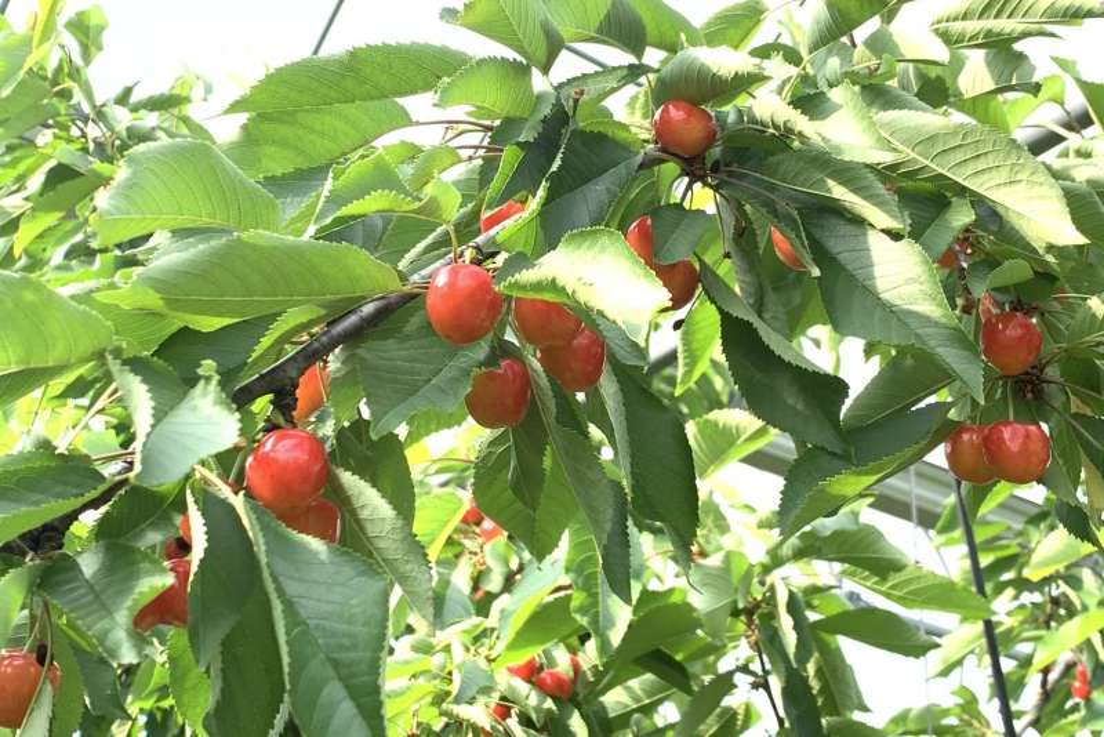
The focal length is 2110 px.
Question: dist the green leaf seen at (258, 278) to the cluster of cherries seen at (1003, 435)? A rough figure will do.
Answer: 31 cm

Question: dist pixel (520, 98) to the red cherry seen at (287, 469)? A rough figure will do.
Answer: 15 cm

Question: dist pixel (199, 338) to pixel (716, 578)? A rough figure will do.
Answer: 41 cm

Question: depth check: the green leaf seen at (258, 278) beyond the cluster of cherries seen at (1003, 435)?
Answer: No

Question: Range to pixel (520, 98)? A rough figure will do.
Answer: 68 cm

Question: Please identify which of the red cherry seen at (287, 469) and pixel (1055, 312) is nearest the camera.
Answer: The red cherry seen at (287, 469)

